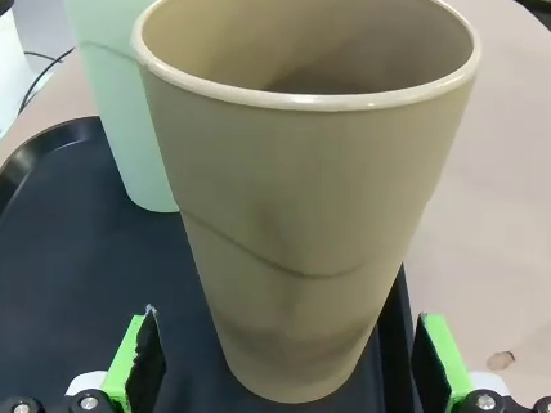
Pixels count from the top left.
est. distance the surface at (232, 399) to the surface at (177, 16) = 16 centimetres
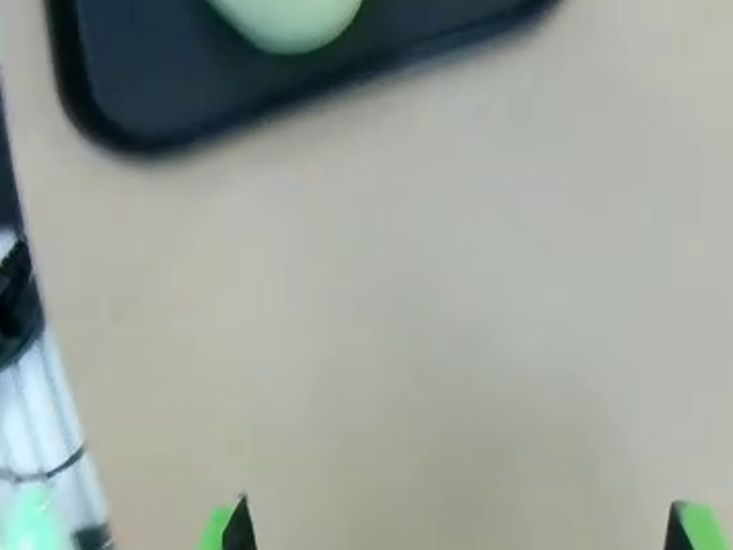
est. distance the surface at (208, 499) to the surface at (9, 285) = 25 centimetres
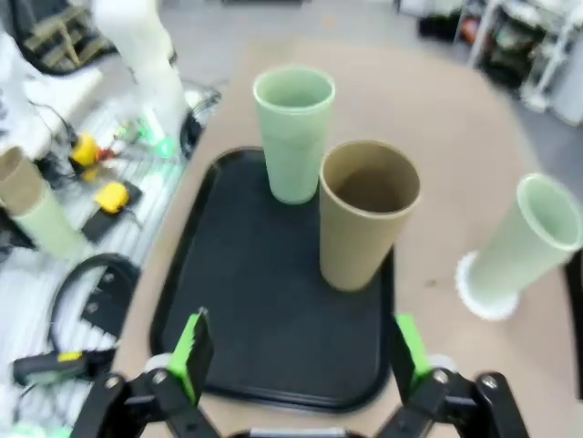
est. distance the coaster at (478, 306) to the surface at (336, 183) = 24 centimetres
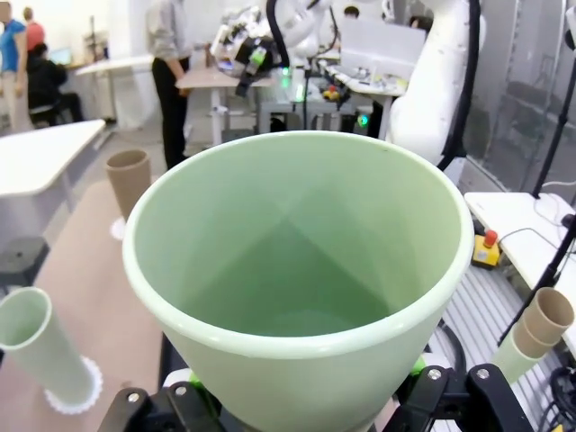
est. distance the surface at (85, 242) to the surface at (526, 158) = 334 centimetres
